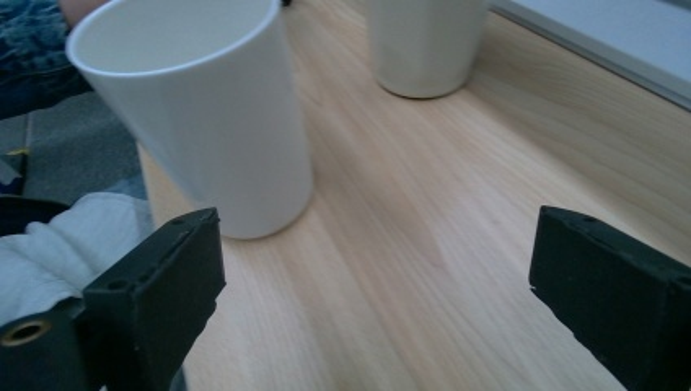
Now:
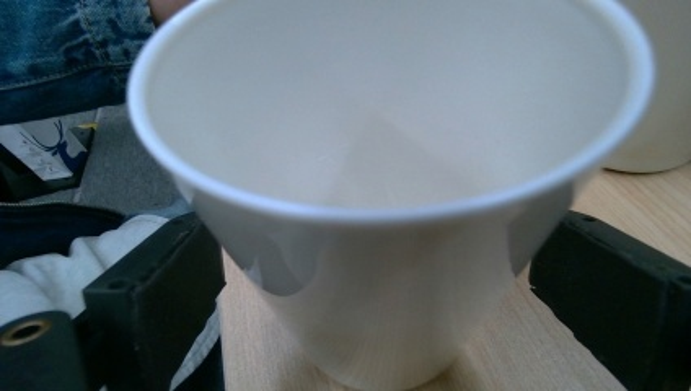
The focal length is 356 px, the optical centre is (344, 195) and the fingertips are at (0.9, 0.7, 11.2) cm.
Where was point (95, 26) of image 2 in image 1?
[19, 42]
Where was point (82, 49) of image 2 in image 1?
[10, 62]
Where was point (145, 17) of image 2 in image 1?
[63, 31]
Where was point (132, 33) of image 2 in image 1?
[54, 45]
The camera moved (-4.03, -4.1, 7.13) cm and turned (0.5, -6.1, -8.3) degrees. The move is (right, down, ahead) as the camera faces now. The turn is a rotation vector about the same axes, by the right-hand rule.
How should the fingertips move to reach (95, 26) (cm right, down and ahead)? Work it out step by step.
Match in image 1: (19, 42)
Lens distortion: small, but there's too little parallax to triangulate reliably
Estimated depth ~ 23.9 cm
Right of the camera ~ -17.0 cm
Down from the camera ~ -11.5 cm
From the fingertips = (right, down, depth) - fingertips = (-17.0, -11.5, 23.9) - (0.9, 0.7, 11.2) = (-17.9, -12.2, 12.7) cm
If I closed now, would that point be between the fingertips? no
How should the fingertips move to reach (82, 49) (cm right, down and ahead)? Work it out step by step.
Match in image 1: (10, 62)
Lens distortion: small
Without the rotation = (10, 62) rotated by (-0.5, 6.1, 8.3) degrees = (96, 36)
Shift in x = 96 - 82 = 14 px
Pixels from centre = 96 - 344 = -248 px
Depth = (focal length * move right - pixels from centre * move ahead) / shift = (356 * (-4.03) - (-248) * 7.13) / 14 = (-1434.68 - (-1768.24)) / 14 = 333.56 / 14 = 23.8 cm
Right of the camera ~ -17.8 cm
Down from the camera ~ -9.9 cm
From the fingertips = (right, down, depth) - fingertips = (-17.8, -9.9, 23.8) - (0.9, 0.7, 11.2) = (-18.7, -10.6, 12.6) cm
If I closed now, would that point be between the fingertips? no
